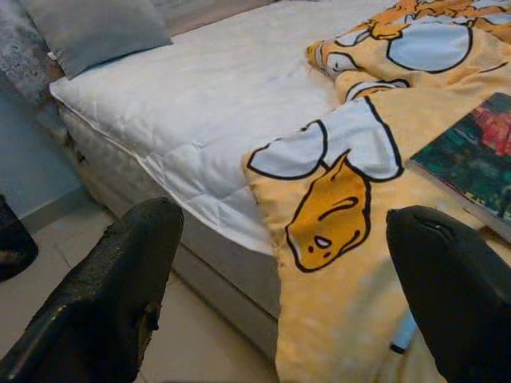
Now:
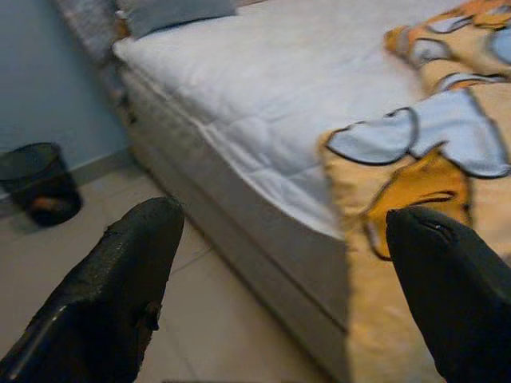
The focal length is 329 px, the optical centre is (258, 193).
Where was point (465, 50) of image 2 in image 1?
[368, 60]
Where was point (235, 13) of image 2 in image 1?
[170, 42]
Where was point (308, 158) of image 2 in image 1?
[236, 179]
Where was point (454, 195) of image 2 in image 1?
[356, 200]
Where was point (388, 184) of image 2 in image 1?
[305, 197]
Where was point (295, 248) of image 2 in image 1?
[241, 268]
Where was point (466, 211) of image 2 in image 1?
[365, 215]
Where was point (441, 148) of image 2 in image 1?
[347, 156]
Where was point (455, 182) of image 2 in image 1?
[358, 188]
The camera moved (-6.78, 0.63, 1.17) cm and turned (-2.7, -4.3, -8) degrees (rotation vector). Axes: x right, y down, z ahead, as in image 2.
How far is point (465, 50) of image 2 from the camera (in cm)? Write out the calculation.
Match in image 1: (368, 60)
Lens distortion: small
Corrected for the turn = (368, 60) rotated by (2.7, 4.3, 8) degrees = (418, 57)
Parallax in x = 418 - 465 = -47 px
Pixels from centre = 418 - 258 = 160 px
Depth = (focal length · move right - pixels from centre · move ahead) / parallax = (329 · (-6.78) - 160 · 1.17) / (-47) = (-2230.62 - 187.2) / (-47) = -2417.82 / (-47) = 51.4 cm
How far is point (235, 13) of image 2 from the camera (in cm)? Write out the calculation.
Match in image 1: (170, 42)
Lens distortion: small
Corrected for the turn = (170, 42) rotated by (2.7, 4.3, 8) degrees = (217, 16)
Parallax in x = 217 - 235 = -18 px
Pixels from centre = 217 - 258 = -41 px
Depth = (focal length · move right - pixels from centre · move ahead) / parallax = (329 · (-6.78) - (-41) · 1.17) / (-18) = (-2230.62 - (-47.97)) / (-18) = -2182.65 / (-18) = 121.3 cm
